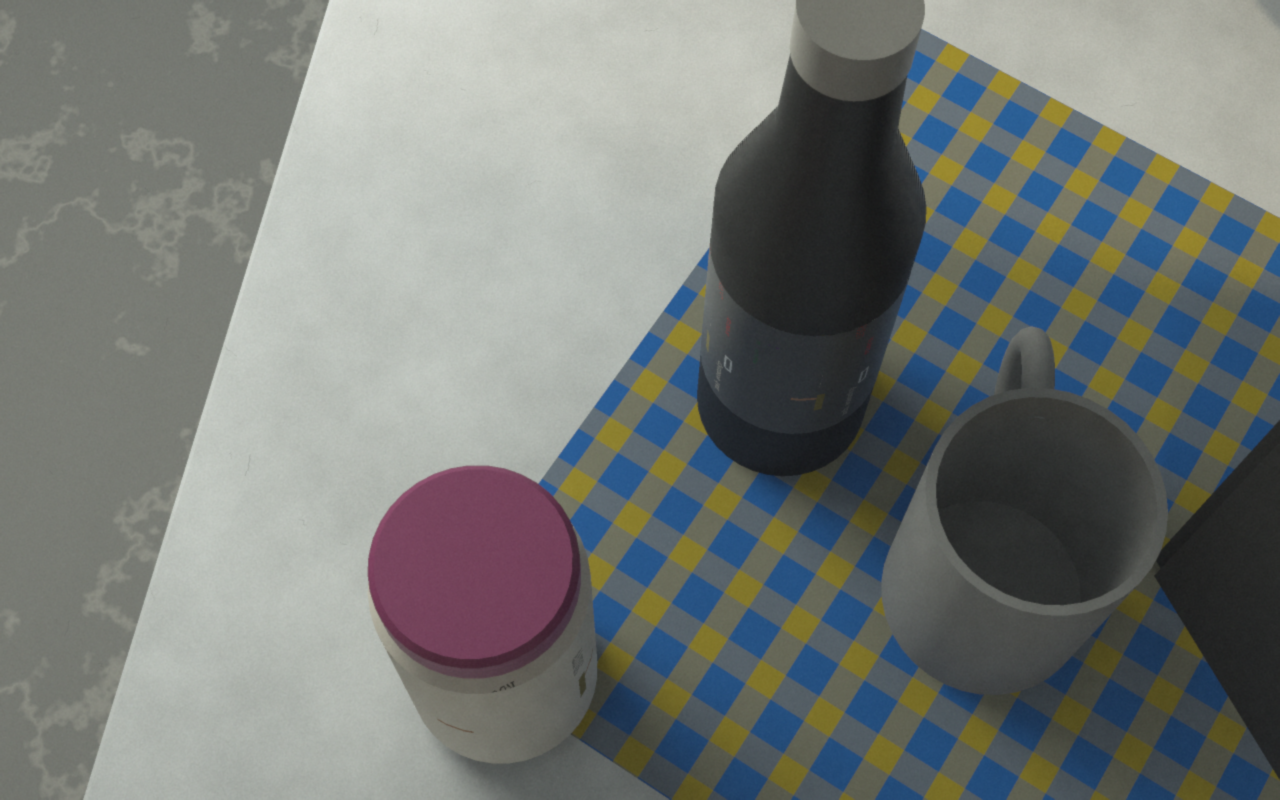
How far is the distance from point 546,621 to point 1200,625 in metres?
0.239

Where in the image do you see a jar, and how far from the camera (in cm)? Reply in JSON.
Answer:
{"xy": [486, 611], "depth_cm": 45.2}

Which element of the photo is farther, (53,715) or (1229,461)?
(53,715)

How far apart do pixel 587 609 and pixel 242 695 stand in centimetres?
15.5

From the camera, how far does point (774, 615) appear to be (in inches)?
22.77

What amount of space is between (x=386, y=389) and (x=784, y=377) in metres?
0.162

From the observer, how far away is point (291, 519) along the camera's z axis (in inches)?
23.28

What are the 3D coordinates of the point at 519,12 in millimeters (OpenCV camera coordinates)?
(-47, -152, 674)

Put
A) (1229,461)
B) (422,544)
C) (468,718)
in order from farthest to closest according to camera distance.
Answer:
(1229,461), (468,718), (422,544)

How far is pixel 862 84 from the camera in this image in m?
0.400

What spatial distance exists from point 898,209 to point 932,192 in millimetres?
190

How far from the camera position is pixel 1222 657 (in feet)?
1.837

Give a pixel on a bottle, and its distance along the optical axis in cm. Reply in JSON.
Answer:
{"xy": [813, 243], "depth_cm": 45.6}

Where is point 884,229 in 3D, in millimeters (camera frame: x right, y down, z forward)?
(65, -46, 458)

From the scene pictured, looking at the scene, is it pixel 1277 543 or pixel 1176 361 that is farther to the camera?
pixel 1176 361

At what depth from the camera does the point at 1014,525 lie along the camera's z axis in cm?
58.7

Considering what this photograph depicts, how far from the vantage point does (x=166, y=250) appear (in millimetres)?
1470

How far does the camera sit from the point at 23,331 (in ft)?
4.722

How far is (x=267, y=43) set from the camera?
1553 millimetres
